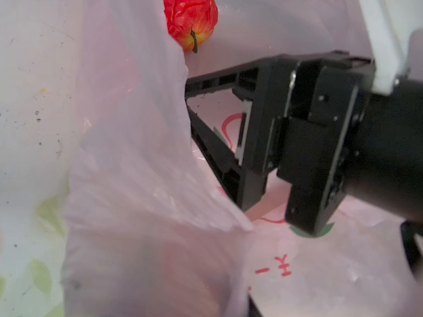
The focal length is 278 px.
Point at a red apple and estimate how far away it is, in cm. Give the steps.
Pixel: (189, 5)
Endpoints: (164, 11), (215, 3)
Size in the image = sqrt((215 - 164)^2 + (11 - 3)^2) = 52 px
Real size: about 4.4 cm
Distance = focal length * real size / size in the image = 278 * 4.4 / 52 = 23.5 cm
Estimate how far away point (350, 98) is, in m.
0.100
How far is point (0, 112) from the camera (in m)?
0.239
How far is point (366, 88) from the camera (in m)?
0.104
